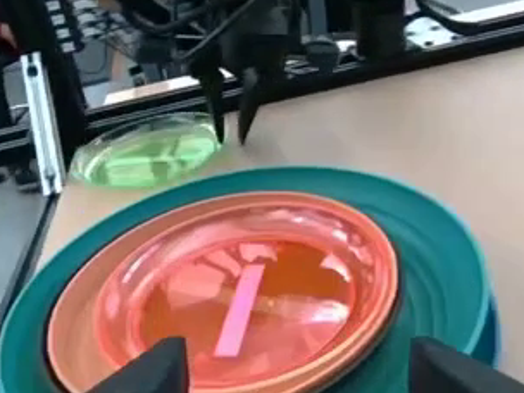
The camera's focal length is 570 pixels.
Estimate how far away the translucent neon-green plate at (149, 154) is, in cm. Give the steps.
True size ~ 14.0 cm
Edges: (76, 178), (215, 132)
Apparent size = sqrt((215 - 76)**2 + (178 - 132)**2) = 146 px
Depth = focal length * true size / apparent size = 570 * 14.0 / 146 = 54.7 cm
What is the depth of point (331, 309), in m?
0.28
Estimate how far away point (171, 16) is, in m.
0.47
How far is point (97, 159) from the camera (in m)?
0.55
